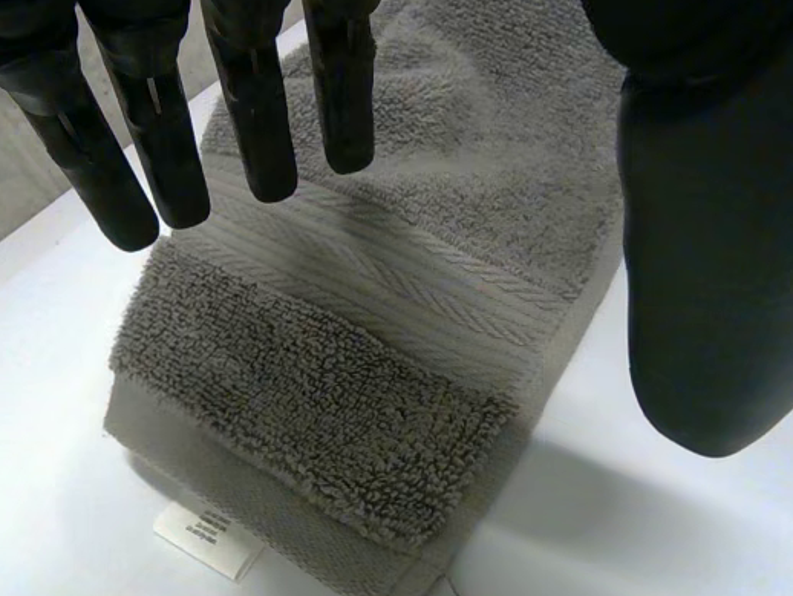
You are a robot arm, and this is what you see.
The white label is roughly 1.4cm across.
